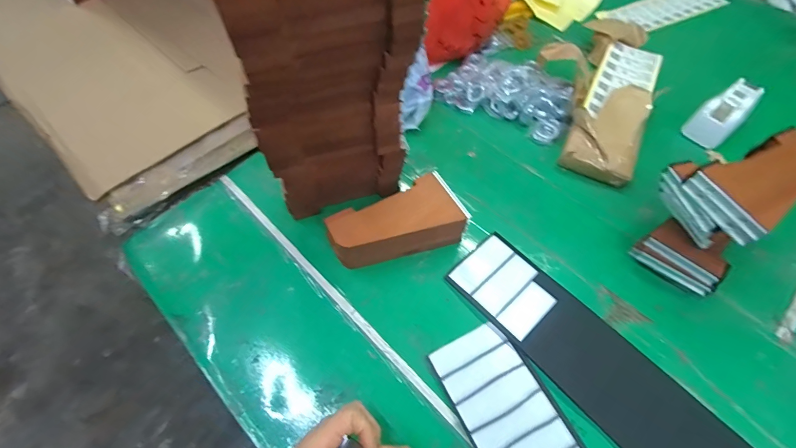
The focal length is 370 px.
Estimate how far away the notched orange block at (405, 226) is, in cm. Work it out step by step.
Edges: (336, 253), (458, 200)
Real size across the view ~ 16.4 cm
Size in the image = sqrt((458 - 336)**2 + (253 - 200)**2) = 133 px
Distance from the camera = focal length * real size / size in the image = 370 * 16.4 / 133 = 45.6 cm
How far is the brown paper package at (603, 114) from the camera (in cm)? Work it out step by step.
Edges: (633, 47), (592, 179)
Real size across the view ~ 22.2 cm
Size in the image = sqrt((633 - 592)**2 + (179 - 47)**2) = 138 px
Distance from the camera = focal length * real size / size in the image = 370 * 22.2 / 138 = 59.5 cm
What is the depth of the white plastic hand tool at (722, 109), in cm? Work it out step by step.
Edges: (694, 142), (752, 84)
Real size across the view ~ 12.9 cm
Size in the image = sqrt((752 - 694)**2 + (142 - 84)**2) = 82 px
Distance from the camera = focal length * real size / size in the image = 370 * 12.9 / 82 = 58.2 cm
